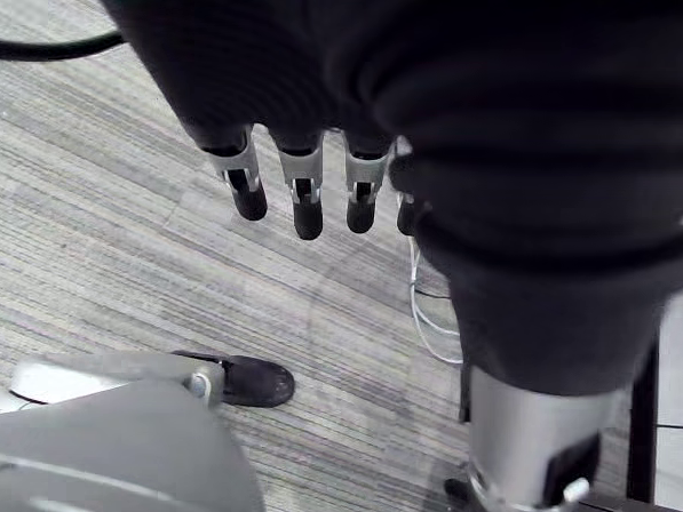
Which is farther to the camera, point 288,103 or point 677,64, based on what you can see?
point 288,103

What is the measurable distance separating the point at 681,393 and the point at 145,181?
1.080 meters

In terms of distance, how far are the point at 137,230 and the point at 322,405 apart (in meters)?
0.390

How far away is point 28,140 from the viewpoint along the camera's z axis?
0.525 meters

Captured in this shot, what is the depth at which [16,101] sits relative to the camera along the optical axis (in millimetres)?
537

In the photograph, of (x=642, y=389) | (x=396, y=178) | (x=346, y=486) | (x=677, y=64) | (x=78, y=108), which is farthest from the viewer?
(x=642, y=389)

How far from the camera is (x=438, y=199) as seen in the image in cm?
5.3

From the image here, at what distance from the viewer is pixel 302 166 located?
0.143m

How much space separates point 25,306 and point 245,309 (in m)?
0.278

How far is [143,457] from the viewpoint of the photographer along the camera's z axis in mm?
95

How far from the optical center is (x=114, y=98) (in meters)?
0.593

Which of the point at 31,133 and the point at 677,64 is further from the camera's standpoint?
the point at 31,133

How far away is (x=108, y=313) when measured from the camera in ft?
1.593

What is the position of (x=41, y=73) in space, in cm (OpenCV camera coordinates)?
(-47.3, -28.7, 56.5)

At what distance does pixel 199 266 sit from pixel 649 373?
95.9 centimetres

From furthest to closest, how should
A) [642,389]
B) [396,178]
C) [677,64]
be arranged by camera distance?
1. [642,389]
2. [396,178]
3. [677,64]

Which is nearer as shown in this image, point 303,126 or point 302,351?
point 303,126

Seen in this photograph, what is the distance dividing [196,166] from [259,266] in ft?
0.668

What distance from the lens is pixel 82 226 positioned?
1.675ft

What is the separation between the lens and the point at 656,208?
0.126 ft

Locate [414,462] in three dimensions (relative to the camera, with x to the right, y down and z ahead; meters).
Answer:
(0.120, 0.340, 0.544)

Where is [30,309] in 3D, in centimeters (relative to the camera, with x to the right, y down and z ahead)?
(-41.1, 7.1, 46.0)

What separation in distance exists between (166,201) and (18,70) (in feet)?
0.988
